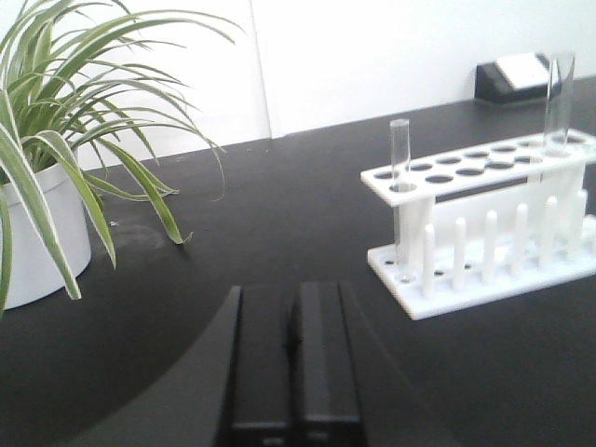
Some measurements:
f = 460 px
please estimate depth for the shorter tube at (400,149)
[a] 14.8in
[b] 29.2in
a
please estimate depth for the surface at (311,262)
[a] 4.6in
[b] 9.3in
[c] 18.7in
c
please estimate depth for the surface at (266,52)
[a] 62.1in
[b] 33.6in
b
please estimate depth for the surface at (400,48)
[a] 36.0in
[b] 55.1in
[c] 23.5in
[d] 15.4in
a
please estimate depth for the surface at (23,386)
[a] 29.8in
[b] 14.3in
b
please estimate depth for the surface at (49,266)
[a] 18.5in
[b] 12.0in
a
